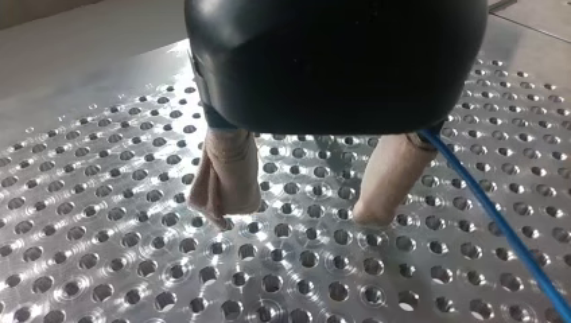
Roughly how far is the point at (x=190, y=253) from the point at (x=115, y=41) in the actual scene? Tell me briefly.
Best guess: 0.24 m.
Roughly how far is the point at (x=482, y=175) from the point at (x=346, y=288) in the actual scene? Tell me briefly.
Best guess: 0.10 m.
Roughly how far is the point at (x=492, y=42) from the point at (x=116, y=160) in the actual scene? Tell me briefly.
Best guess: 0.29 m.
Camera distance of the point at (x=190, y=253)? Tell me briefly.
0.19 m.
At what distance from the camera does the point at (x=115, y=41) appear? Tell me briefly.
Close to 0.35 m.
Estimate the camera's range to the point at (x=482, y=175). Tell me briefly.
0.22 m from the camera.
Taking 0.1 m as the threshold, is the point at (x=41, y=269) beyond it from the camera?
Yes.
